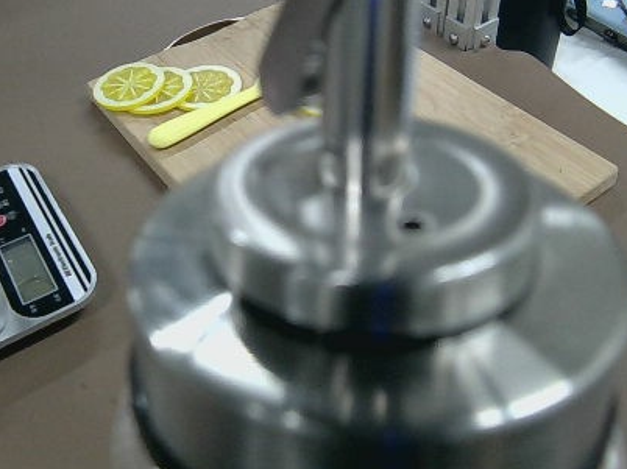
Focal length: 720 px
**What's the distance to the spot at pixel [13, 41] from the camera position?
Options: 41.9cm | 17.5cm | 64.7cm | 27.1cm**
64.7cm

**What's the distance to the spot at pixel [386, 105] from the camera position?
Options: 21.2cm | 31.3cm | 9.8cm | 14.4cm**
14.4cm

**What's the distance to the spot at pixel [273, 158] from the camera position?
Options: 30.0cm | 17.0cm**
17.0cm

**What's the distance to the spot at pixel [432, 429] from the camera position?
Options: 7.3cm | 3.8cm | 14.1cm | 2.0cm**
14.1cm

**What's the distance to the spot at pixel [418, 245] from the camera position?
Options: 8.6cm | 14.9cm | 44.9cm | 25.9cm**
14.9cm

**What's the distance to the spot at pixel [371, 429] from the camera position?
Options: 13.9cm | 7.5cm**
13.9cm

